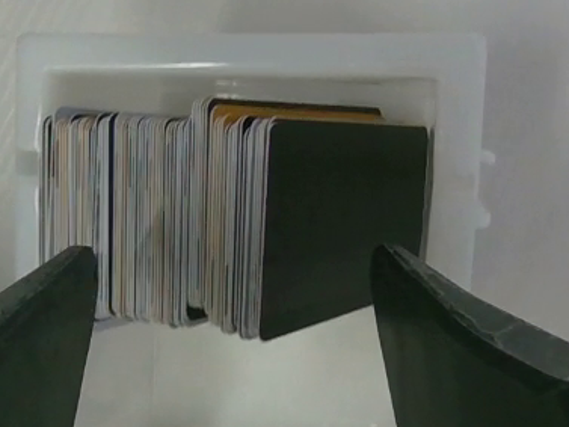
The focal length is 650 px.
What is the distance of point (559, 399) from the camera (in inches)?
2.68

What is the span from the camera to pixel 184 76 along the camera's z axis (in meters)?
0.167

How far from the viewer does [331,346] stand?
0.798 ft

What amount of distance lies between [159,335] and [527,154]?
0.151m

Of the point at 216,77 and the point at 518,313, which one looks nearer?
the point at 216,77

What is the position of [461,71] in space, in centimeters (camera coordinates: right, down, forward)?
(4.4, -3.5, 16.4)

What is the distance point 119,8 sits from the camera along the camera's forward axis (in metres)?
0.244

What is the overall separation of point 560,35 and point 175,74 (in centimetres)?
13.0

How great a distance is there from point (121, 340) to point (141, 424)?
0.035 m

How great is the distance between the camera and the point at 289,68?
6.50 inches

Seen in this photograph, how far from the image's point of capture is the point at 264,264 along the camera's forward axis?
150 mm

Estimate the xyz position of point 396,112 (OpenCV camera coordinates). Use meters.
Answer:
(0.029, -0.027, 0.175)

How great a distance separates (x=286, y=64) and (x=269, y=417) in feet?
0.476

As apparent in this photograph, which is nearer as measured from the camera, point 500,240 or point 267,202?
point 267,202

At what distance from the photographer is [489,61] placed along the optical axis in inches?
8.70

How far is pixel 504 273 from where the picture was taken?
229 millimetres

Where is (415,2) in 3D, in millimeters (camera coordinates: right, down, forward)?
(45, -72, 223)

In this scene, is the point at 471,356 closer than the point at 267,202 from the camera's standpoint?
Yes

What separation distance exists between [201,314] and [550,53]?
0.143 m

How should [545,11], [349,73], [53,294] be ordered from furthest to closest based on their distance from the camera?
[545,11], [349,73], [53,294]

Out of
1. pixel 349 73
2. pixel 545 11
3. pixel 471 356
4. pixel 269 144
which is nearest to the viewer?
pixel 471 356

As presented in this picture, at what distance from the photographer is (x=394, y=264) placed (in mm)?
132

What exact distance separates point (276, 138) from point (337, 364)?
0.124 m
